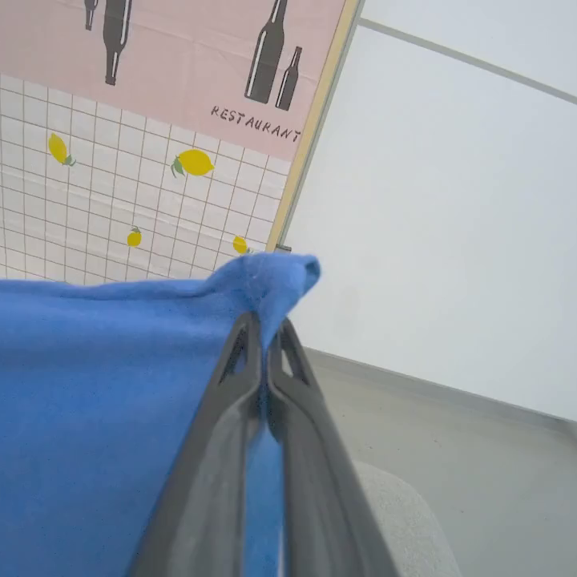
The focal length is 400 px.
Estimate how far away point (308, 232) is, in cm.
103.1
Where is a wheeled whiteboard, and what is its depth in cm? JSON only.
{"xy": [532, 241], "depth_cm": 98.4}
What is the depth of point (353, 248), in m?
1.039
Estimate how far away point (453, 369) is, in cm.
119.0
